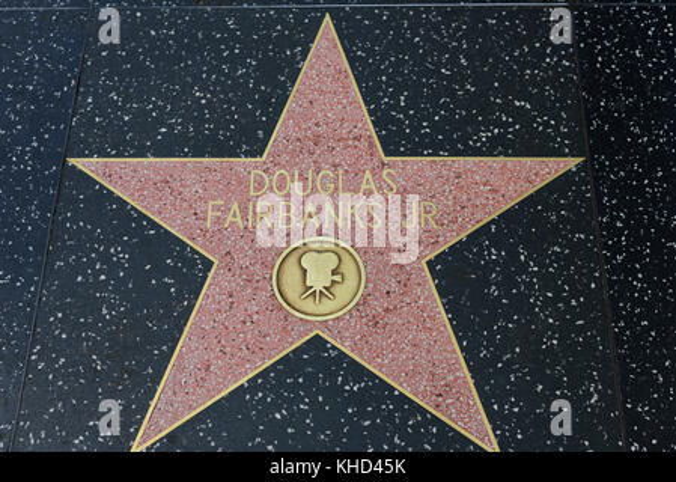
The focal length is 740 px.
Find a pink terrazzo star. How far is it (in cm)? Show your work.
Location: (247, 265)
Endpoints: (80, 166), (572, 161)
Apparent size = √((572 - 80)² + (166 - 161)²) = 492 px
Physical size ≈ 85.0 cm
Distance from the camera = focal length × physical size / apparent size = 740 × 85.0 / 492 = 127.8 cm
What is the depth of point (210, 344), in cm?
124.9
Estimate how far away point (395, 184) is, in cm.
129.9
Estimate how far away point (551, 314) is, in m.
1.262
